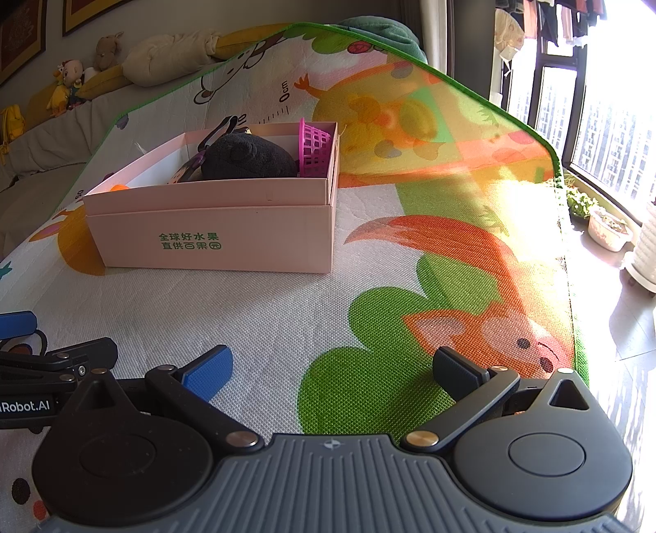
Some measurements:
What's the distance to the black plush toy at (248, 158) from the camera position? Use inches. Round it.
9 inches
What's the camera's distance to the pink plastic basket at (313, 149)? Use inches. Round it.
10 inches
Looking at this photo, what's the depth of the surface at (347, 134)? Use inches. Round it.
16 inches
Please tell me whether the surface at (322, 96) or the surface at (344, 327) is farther from the camera.
The surface at (322, 96)
I need to know which is nearer the camera, the surface at (526, 72) or the surface at (455, 33).
The surface at (455, 33)
quick check: the surface at (102, 315) or the surface at (552, 123) closer to cam?
The surface at (102, 315)
Q: distance between the black plush toy at (248, 158) and the pink plastic basket at (313, 149)? Use inches. Round it.
2 inches
